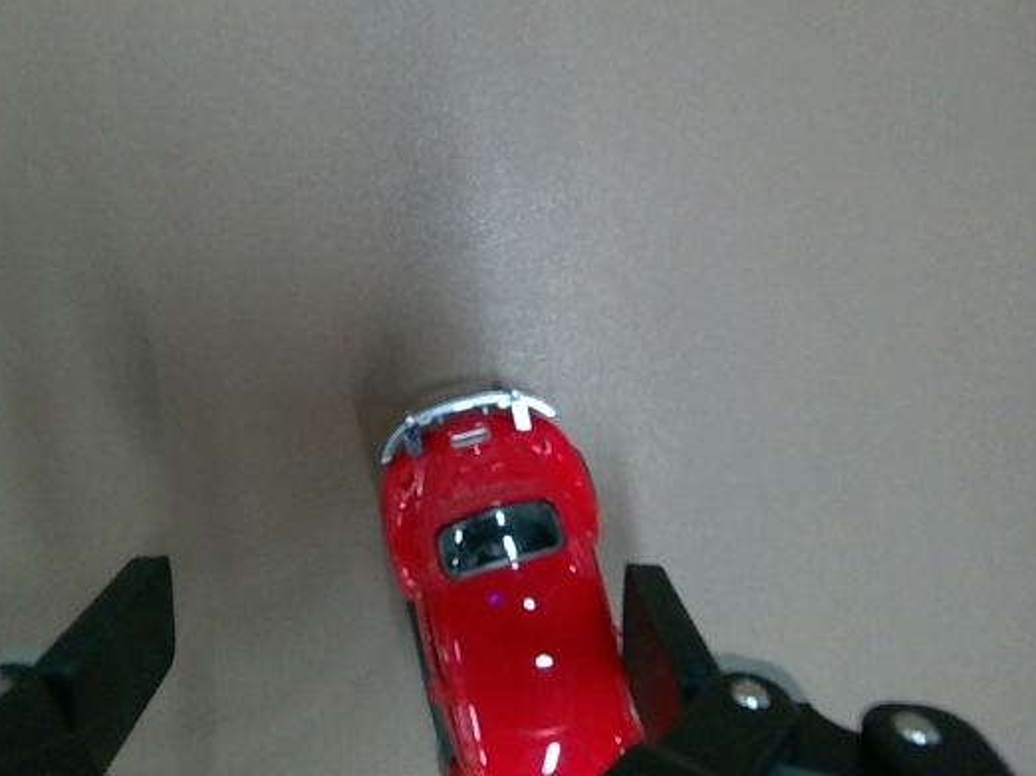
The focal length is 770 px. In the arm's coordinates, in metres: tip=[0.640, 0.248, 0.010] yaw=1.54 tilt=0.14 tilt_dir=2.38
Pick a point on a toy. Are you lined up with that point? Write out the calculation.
Toy: at (501, 598)
Going straight down, the gripper lands at: (404, 582)
Gap right in the image ≈ 0.017 m
Gap up in the image ≈ 0.004 m
Image right, in the arm's axes = (cos(yaw), sin(yaw)) = (cos(1.54), sin(1.54)) = (0.031, 1.000)
Image up, in the arm's axes = (-sin(yaw), cos(yaw)) = (-1.000, 0.031)
Move = gap right × image right + gap up × image up = 0.017 × (0.031, 1.000) + 0.004 × (-1.000, 0.031) = (-0.003, 0.017) m
Target = tip + move = (0.640, 0.248) + (-0.003, 0.017) = (0.637, 0.265) m
Length of the move = √((-0.003)² + 0.017²) = 0.017 m
Lined up (within 0.02 m)? 0.017 < 0.02, so yes
